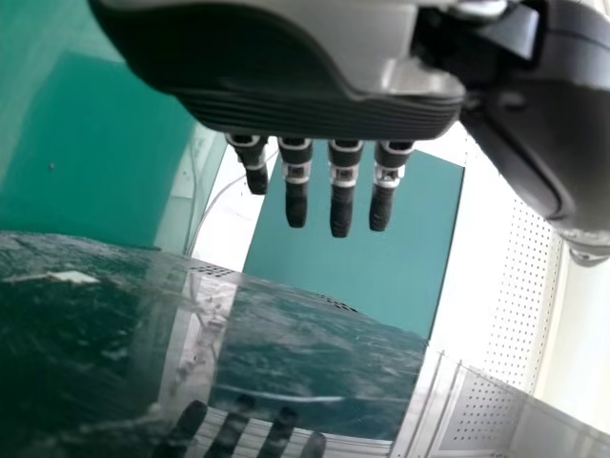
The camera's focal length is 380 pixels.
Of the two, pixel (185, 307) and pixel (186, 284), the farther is pixel (186, 284).
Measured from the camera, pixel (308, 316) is 22.8 centimetres away.
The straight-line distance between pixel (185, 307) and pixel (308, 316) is 8.4 centimetres.
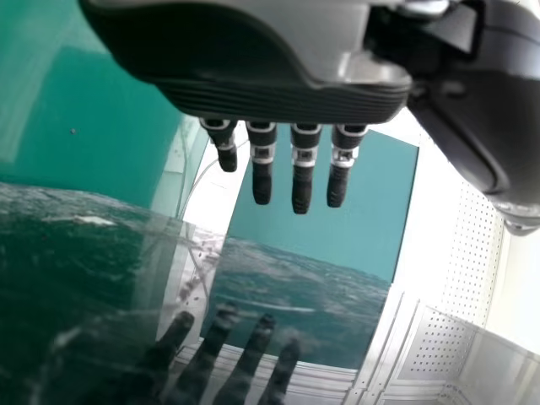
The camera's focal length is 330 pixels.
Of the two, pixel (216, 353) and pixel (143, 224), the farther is pixel (143, 224).
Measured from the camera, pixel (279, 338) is 9.1 centimetres away.
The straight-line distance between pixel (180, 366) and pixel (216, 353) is 1.2 centimetres.
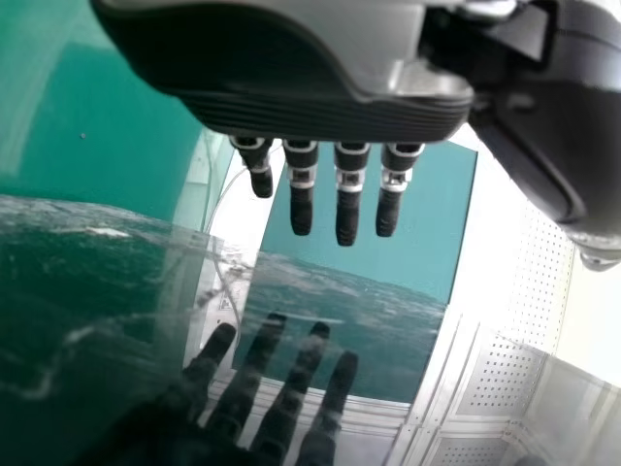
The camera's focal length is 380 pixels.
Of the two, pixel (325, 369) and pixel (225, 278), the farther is pixel (225, 278).
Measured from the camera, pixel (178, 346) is 7.7 centimetres away.
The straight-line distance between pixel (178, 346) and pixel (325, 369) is 3.5 centimetres.
